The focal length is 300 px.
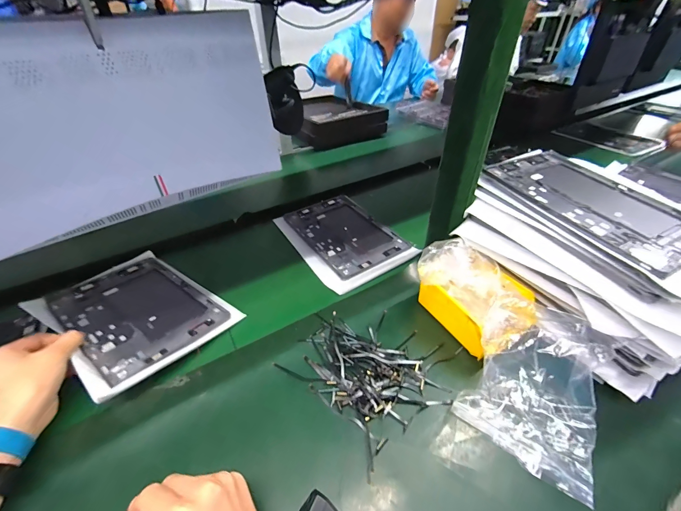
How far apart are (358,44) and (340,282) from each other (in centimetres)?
137.3

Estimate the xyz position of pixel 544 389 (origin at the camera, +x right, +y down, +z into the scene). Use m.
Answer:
(0.242, 0.159, 0.358)

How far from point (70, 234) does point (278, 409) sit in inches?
17.40

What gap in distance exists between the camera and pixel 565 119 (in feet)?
3.688

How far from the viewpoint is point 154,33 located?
1.376 feet

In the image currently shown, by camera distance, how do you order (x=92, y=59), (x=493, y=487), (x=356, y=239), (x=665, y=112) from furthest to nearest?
(x=665, y=112) > (x=356, y=239) > (x=92, y=59) > (x=493, y=487)

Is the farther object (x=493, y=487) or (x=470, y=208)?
(x=470, y=208)

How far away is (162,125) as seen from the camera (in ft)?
1.676

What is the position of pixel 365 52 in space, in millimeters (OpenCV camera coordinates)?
(120, -977, 1449)

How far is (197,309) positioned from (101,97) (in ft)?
1.113

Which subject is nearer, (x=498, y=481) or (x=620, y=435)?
(x=498, y=481)

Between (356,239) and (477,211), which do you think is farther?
(356,239)

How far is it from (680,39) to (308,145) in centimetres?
148.0

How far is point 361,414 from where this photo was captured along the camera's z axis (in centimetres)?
36.0

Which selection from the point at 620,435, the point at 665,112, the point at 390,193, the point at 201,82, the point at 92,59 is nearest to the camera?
the point at 620,435

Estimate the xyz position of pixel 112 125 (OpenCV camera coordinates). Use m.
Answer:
(-0.360, -0.206, 0.475)

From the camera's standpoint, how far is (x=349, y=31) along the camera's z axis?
1.394 m

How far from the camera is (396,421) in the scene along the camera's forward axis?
355mm

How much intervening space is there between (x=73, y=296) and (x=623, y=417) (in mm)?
789

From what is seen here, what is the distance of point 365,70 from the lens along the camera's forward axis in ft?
4.868

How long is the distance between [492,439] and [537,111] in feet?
3.586

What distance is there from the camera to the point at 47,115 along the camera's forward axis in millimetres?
417

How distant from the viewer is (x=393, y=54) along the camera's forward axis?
150.0 cm
